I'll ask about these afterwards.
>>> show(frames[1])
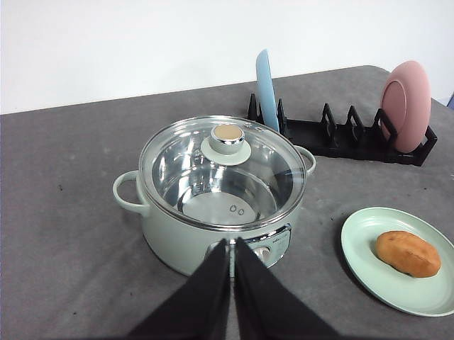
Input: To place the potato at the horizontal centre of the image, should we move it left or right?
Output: left
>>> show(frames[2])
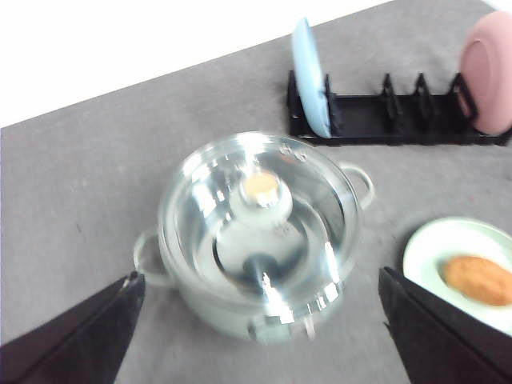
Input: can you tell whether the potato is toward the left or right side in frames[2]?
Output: right
